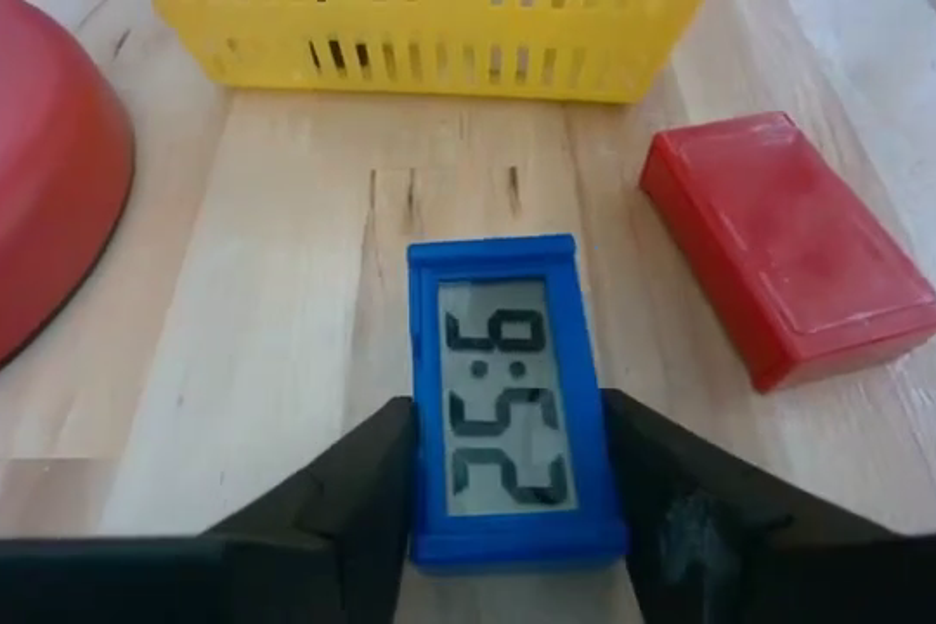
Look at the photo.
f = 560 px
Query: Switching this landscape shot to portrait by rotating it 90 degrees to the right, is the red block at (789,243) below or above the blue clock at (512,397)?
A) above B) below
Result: B) below
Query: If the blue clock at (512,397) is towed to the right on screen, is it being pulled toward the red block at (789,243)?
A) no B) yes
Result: B) yes
